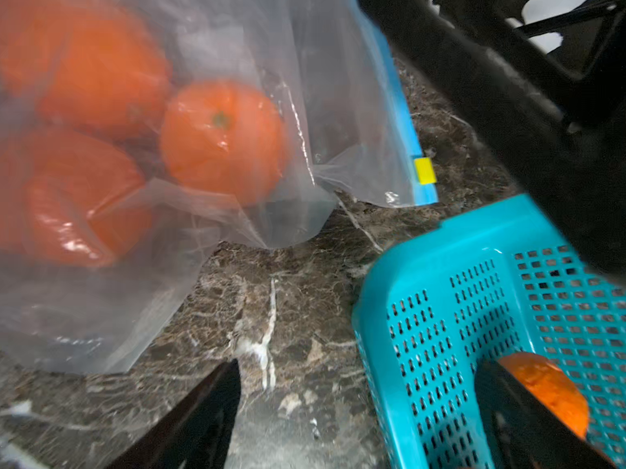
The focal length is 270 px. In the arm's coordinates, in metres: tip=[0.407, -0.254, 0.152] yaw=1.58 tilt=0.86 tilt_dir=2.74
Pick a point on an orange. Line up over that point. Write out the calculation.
Orange: at (206, 115)
Where the gripper would land: (283, 338)
Gap right in the image ≈ -0.064 m
Gap up in the image ≈ 0.120 m
Image right, in the arm's axes = (cos(yaw), sin(yaw)) = (cos(1.58), sin(1.58)) = (-0.009, 1.000)
Image up, in the arm's axes = (-sin(yaw), cos(yaw)) = (-1.000, -0.009)
Move = gap right × image right + gap up × image up = -0.064 × (-0.009, 1.000) + 0.120 × (-1.000, -0.009) = (-0.119, -0.065) m
Target = tip + move = (0.407, -0.254) + (-0.119, -0.065) = (0.288, -0.319) m
Distance to move = √((-0.119)² + (-0.065)²) = 0.136 m
Lined up before moving (within 0.02 m)? 0.136 ≥ 0.02, so no
